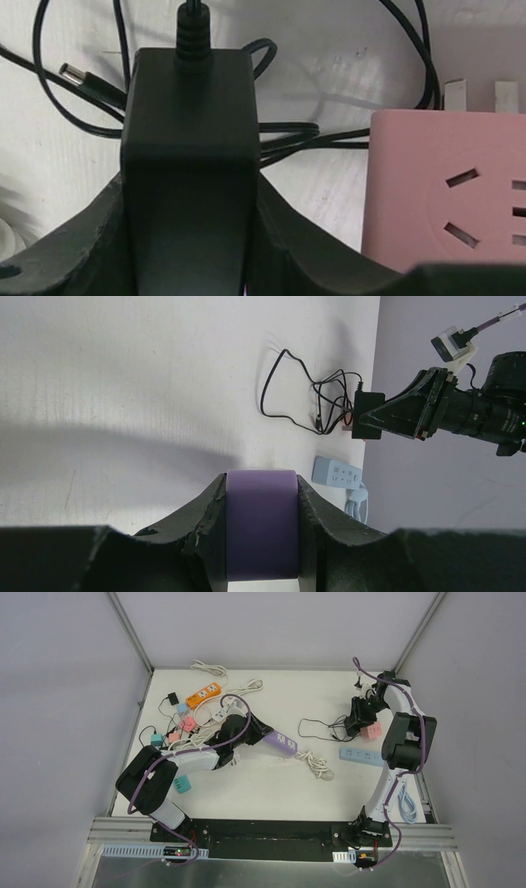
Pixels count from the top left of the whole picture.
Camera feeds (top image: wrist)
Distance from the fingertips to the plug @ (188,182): 3.7 cm.
